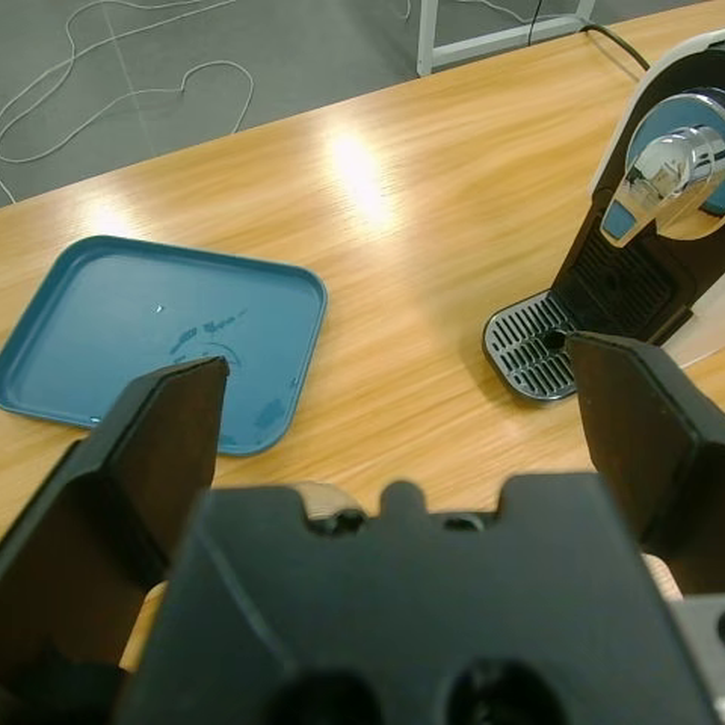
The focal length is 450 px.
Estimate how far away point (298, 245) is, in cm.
40.8
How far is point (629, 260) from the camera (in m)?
0.270
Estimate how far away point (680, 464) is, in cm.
7.6
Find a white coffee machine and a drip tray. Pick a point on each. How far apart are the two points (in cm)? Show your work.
White coffee machine: pixel (724, 218), depth ≈ 20.1 cm
Drip tray: pixel (526, 333), depth ≈ 34.2 cm
Gap in the image plane ≈ 5.8 cm
Depth gap = 34.2 - 20.1 = 14.1 cm
Distance = √(gap in the image plane² + depth gap²) = √(5.8² + 14.1²) = 15.2 cm
